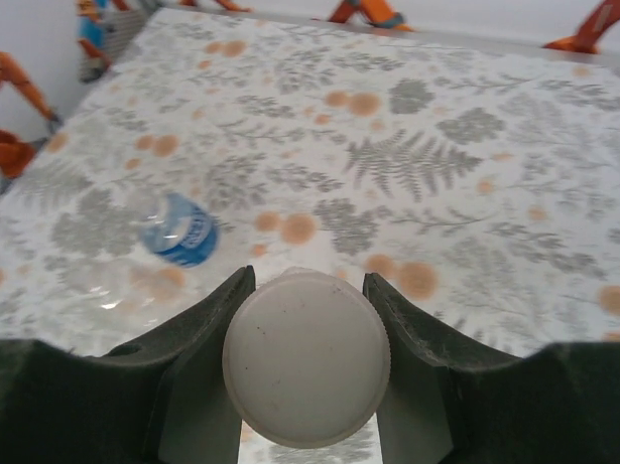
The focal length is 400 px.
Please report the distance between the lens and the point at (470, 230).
41.1 centimetres, roughly.
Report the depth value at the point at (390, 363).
The camera is 9.6 centimetres from the point at (390, 363).
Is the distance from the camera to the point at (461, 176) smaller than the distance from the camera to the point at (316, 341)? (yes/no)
no
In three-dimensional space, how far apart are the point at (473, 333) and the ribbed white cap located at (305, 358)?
Somewhere around 32.3 centimetres.
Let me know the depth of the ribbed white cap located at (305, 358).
Depth: 9.2 centimetres.
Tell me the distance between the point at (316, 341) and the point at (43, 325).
roughly 53.3 centimetres
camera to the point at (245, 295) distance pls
About 12.4 centimetres from the camera.
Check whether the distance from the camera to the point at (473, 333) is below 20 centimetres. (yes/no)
no
